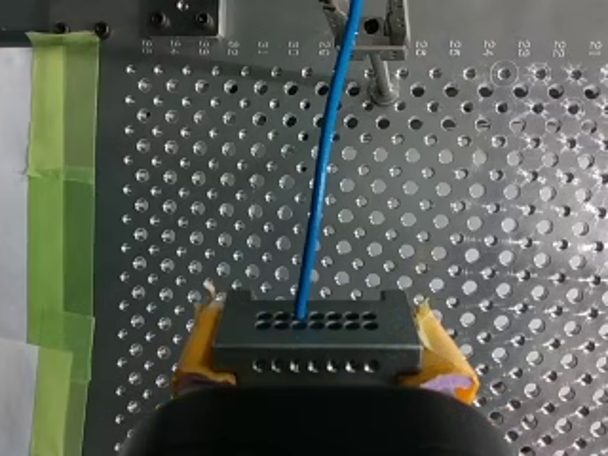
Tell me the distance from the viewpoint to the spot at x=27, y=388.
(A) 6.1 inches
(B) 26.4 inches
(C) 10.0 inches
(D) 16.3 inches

(D) 16.3 inches

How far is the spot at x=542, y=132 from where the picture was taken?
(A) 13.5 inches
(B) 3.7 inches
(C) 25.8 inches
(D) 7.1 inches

(A) 13.5 inches

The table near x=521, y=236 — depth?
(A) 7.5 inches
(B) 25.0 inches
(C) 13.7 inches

(C) 13.7 inches

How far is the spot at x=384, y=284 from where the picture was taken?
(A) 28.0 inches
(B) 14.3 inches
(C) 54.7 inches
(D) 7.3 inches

(B) 14.3 inches

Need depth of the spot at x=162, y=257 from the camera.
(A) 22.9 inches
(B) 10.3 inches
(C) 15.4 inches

(C) 15.4 inches

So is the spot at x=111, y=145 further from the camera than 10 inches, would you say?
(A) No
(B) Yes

(B) Yes

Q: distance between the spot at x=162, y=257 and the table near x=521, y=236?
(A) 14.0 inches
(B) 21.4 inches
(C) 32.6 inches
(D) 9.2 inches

(D) 9.2 inches

